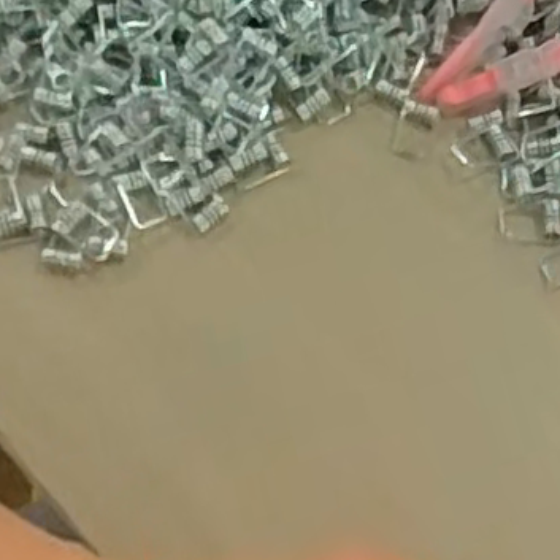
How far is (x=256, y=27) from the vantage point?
0.384 metres

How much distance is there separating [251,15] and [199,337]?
0.122m

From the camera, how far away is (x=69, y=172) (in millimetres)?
381

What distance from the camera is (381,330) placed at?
361 millimetres

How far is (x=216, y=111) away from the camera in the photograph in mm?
379

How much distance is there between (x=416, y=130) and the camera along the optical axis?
387 mm

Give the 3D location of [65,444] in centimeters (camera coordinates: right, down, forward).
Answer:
(-7.0, 5.4, 35.1)

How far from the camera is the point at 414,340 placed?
1.179 feet

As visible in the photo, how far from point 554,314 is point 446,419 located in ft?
0.178

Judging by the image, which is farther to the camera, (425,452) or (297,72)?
(297,72)

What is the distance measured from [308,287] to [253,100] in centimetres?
7.4

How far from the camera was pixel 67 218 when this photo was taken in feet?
1.226

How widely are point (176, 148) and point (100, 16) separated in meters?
0.063

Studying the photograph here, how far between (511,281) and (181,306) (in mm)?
117

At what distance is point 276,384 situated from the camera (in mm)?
357

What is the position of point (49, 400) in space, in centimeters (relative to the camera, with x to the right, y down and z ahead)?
(-7.6, 4.0, 35.6)

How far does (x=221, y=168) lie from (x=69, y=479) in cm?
11.9

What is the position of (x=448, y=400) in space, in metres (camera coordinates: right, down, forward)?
(0.058, 0.041, 0.351)

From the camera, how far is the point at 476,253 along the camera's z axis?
36.7 cm

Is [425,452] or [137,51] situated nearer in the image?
[425,452]
